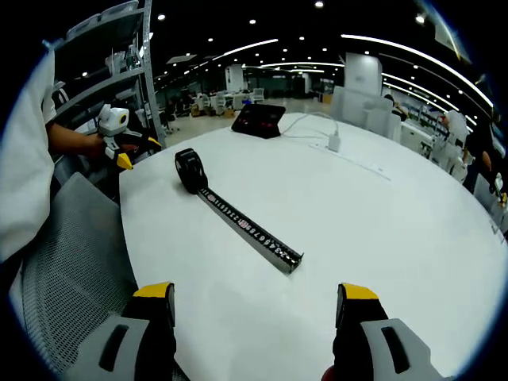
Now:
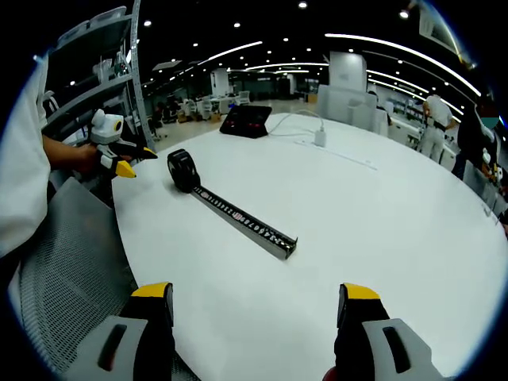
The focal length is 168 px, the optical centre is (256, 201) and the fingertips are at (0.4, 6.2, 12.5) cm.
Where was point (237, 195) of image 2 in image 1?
[244, 200]
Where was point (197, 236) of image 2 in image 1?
[200, 241]
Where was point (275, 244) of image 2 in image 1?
[279, 258]
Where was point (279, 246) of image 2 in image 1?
[283, 260]
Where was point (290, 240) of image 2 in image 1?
[295, 254]
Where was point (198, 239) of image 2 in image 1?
[202, 244]
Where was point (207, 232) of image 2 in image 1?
[211, 238]
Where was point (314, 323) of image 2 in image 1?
[314, 333]
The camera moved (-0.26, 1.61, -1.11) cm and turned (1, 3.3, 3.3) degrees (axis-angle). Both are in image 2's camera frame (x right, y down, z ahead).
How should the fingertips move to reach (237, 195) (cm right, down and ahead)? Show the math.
Match in image 1: (244, 200)
Lens distortion: small
Corrected for the turn = (244, 200) rotated by (-1, -3.3, -3.3) degrees = (234, 204)
Parallax in y = 204 - 195 = 9 px, too small to triangulate
Depth by eye ≈ 30.9 cm
Right of the camera = (x - centre x) · depth / focal length = (237 - 256) · 30.9 / 168 = -3.5 cm
Down from the camera = (y - centre y) · depth / focal length = (195 - 201) · 30.9 / 168 = -1.1 cm
From the fingertips = (right, down, depth) - fingertips = (-3.5, -1.1, 30.9) - (0.4, 6.2, 12.5) = (-3.9, -7.3, 18.4) cm
Would closing now pinch that exact spot? no
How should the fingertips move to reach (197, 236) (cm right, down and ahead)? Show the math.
Match in image 1: (200, 241)
Lens distortion: small
Corrected for the turn = (200, 241) rotated by (-1, -3.3, -3.3) degrees = (191, 249)
Parallax in y = 249 - 236 = 13 px
Pixels from centre = 249 - 201 = 48 px
Depth = (focal length · move down - pixels from centre · move ahead) / parallax = (168 · 1.61 - 48 · (-1.11)) / 13 = (270.48 - (-53.28)) / 13 = 323.76 / 13 = 24.9 cm
Right of the camera ≈ -9.2 cm
Down from the camera ≈ 5.5 cm
From the fingertips = (right, down, depth) - fingertips = (-9.2, 5.5, 24.9) - (0.4, 6.2, 12.5) = (-9.6, -0.7, 12.4) cm
Would closing now pinch that exact spot? no
